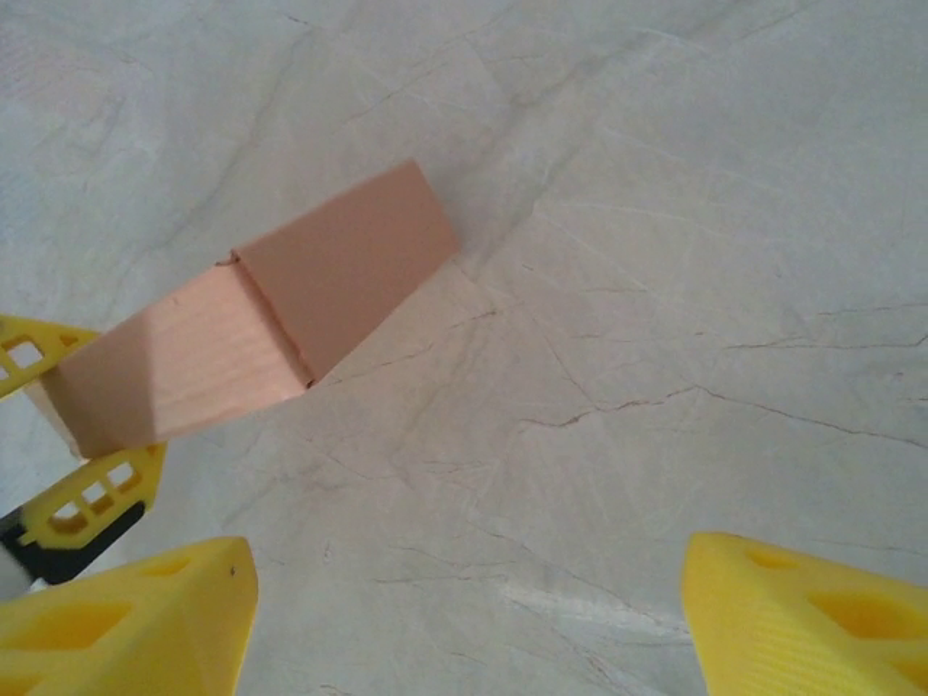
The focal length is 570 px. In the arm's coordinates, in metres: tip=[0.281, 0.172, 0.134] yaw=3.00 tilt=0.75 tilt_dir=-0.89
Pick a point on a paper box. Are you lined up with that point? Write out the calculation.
Paper box: at (276, 326)
Going straight down, the gripper lands at: (668, 457)
Gap right in the image ≈ -0.072 m
Gap up in the image ≈ 0.042 m
Image right, in the arm's axes = (cos(yaw), sin(yaw)) = (cos(3.00), sin(3.00)) = (-0.990, 0.141)
Image up, in the arm's axes = (-sin(yaw), cos(yaw)) = (-0.141, -0.990)
Move = gap right × image right + gap up × image up = -0.072 × (-0.990, 0.141) + 0.042 × (-0.141, -0.990) = (0.065, -0.052) m
Goal = tip + move = (0.281, 0.172) + (0.065, -0.052) = (0.346, 0.120) m
Distance to move = √(0.065² + (-0.052)²) = 0.083 m
Lined up (within 0.02 m)? 0.083 ≥ 0.02, so no
